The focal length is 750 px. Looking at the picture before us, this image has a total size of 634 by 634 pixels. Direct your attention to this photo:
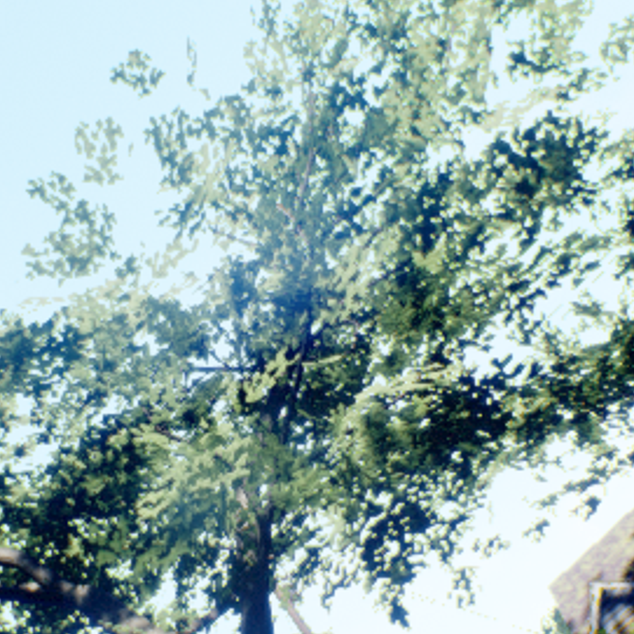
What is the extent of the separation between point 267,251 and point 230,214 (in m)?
1.76

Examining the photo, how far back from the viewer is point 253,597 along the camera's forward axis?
7.01 meters

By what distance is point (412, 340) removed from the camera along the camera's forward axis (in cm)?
667

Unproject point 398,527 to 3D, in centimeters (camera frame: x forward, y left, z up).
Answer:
(683, -72, -196)

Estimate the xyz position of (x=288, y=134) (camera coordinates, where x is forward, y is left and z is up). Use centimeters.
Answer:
(932, 40, 214)

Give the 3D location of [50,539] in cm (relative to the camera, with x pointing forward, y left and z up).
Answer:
(966, 369, -307)

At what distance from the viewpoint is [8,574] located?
9455mm

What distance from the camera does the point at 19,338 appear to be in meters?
7.81

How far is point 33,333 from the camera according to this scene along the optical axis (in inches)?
329

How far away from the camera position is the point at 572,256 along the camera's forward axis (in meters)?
6.82

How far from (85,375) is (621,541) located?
42027mm

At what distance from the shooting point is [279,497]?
6.14 meters

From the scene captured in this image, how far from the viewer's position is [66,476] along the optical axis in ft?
30.9

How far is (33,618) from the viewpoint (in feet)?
31.6
